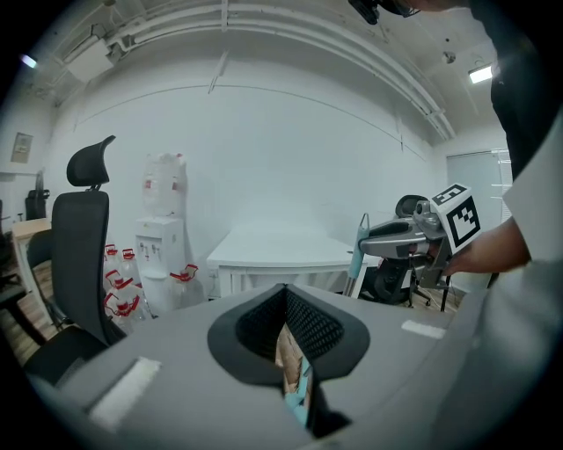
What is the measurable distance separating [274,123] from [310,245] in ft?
3.480

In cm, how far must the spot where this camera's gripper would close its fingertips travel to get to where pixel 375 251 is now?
14.9

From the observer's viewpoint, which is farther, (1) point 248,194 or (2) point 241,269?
(1) point 248,194

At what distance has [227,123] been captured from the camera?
926 mm

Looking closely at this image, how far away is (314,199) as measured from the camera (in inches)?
45.90

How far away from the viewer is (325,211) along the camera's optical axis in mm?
1204

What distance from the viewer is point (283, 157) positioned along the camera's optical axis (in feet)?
3.485

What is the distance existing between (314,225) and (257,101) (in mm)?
1263

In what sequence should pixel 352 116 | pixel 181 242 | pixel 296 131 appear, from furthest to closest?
pixel 352 116 → pixel 296 131 → pixel 181 242

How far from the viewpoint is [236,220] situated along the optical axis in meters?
1.056

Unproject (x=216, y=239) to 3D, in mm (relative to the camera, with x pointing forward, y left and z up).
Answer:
(1044, 551, -150)

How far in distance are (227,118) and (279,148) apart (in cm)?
53.0

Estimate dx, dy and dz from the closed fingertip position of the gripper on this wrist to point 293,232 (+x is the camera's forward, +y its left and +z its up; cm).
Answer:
(105.7, -8.9, -4.2)

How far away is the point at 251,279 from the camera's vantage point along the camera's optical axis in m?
1.139

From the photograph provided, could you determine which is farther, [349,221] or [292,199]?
[349,221]

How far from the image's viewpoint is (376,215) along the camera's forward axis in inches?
53.05

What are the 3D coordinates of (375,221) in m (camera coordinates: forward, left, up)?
(1.352, -1.071, 0.008)

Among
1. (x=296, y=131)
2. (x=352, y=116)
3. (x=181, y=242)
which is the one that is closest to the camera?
(x=181, y=242)

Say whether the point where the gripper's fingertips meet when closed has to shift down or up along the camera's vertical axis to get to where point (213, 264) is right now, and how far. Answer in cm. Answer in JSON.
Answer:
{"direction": "down", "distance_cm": 12.5}

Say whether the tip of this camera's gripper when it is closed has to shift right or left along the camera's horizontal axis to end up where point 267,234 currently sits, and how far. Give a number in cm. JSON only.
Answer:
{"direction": "left", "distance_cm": 12.5}

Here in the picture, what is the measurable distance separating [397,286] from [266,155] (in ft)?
4.840

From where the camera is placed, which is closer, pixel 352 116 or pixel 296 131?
pixel 296 131

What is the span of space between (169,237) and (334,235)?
4.581 feet

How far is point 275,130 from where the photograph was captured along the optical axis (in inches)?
39.97

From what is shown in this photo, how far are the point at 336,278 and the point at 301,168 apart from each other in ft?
3.910

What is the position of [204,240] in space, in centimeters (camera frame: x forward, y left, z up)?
(102.3, 65.8, -15.8)

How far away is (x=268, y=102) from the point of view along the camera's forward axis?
37.93 inches
